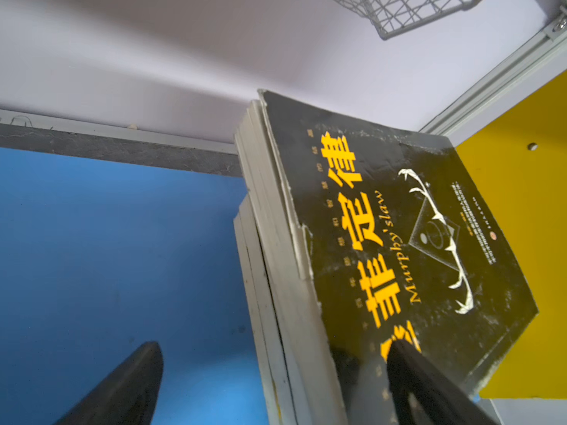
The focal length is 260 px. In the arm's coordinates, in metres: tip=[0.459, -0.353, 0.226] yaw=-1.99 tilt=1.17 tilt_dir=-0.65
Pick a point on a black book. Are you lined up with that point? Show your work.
Black book: pixel (415, 230)
Going straight down, the gripper lands at: (212, 379)
Offset right in the picture ~ 0.088 m
Offset up in the picture ~ 0.067 m
Picture right, in the arm's axes = (cos(yaw), sin(yaw)) = (cos(-1.99), sin(-1.99)) = (-0.407, -0.913)
Picture up, in the arm's axes = (-sin(yaw), cos(yaw)) = (0.913, -0.407)
Move = offset right * picture right + offset up * picture up = 0.088 * (-0.407, -0.913) + 0.067 * (0.913, -0.407) = (0.025, -0.108) m
Goal = tip + move = (0.459, -0.353) + (0.025, -0.108) = (0.484, -0.461) m
Distance to move = sqrt(0.025**2 + (-0.108)**2) = 0.111 m
Lined up (within 0.02 m)? 0.111 >= 0.02, so no
